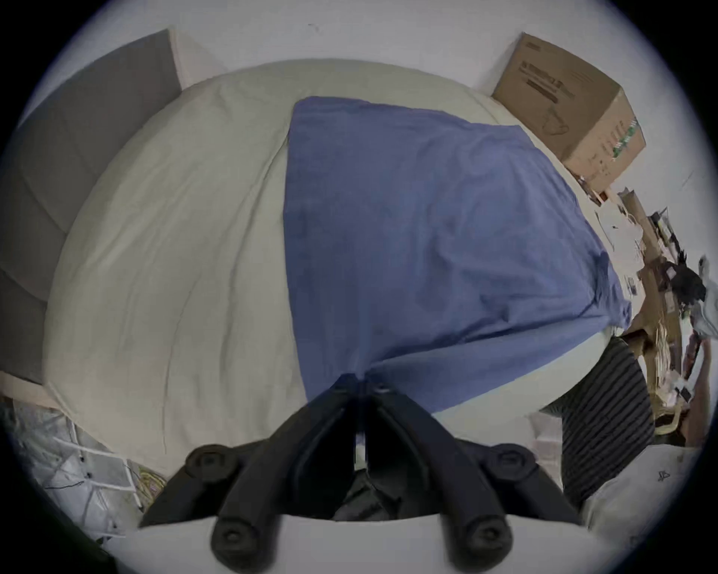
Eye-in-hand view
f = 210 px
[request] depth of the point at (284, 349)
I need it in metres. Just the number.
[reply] 0.140
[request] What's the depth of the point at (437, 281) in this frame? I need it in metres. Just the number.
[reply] 0.181
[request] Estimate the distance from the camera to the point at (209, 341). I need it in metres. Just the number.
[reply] 0.131
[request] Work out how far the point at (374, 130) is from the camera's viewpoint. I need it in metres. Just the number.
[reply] 0.263
